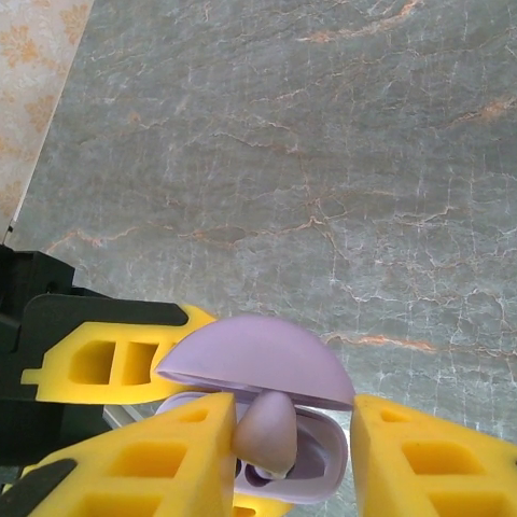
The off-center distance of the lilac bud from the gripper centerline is 0.6 centimeters to the left.
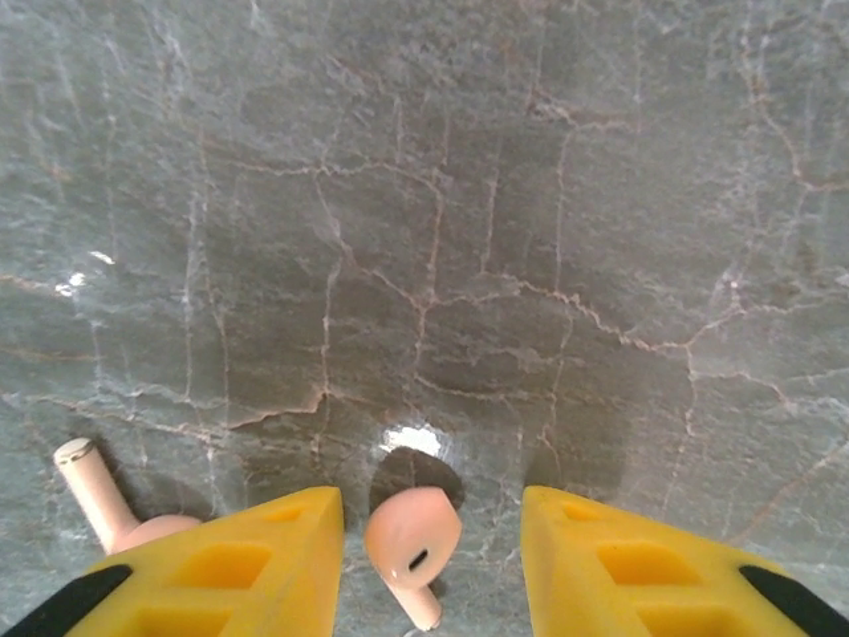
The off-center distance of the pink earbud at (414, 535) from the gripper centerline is 0.3 centimeters to the left.
